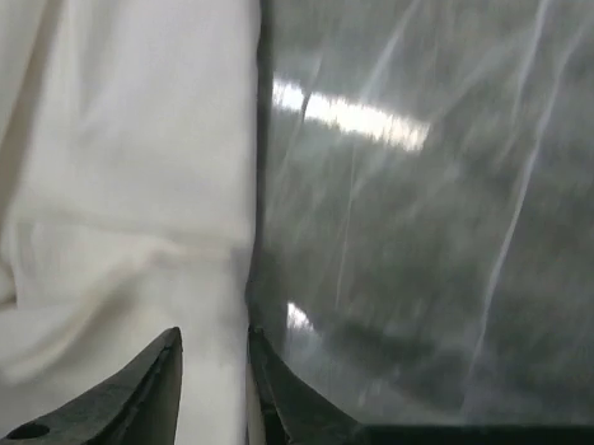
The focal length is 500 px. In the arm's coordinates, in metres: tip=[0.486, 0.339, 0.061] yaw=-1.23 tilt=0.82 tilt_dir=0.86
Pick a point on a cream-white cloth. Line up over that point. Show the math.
Cream-white cloth: at (48, 130)
Going straight down, the gripper lands at: (266, 313)
Gap right in the image ~ -0.098 m
Gap up in the image ~ 0.068 m
Image right, in the arm's axes = (cos(yaw), sin(yaw)) = (cos(-1.23), sin(-1.23)) = (0.334, -0.942)
Image up, in the arm's axes = (-sin(yaw), cos(yaw)) = (0.942, 0.334)
Move = gap right * image right + gap up * image up = -0.098 * (0.334, -0.942) + 0.068 * (0.942, 0.334) = (0.031, 0.115) m
New position = tip + move = (0.486, 0.339) + (0.031, 0.115) = (0.517, 0.454) m
Length of the move = sqrt(0.031**2 + 0.115**2) = 0.119 m
Lined up already (within 0.02 m)? 0.119 >= 0.02, so no
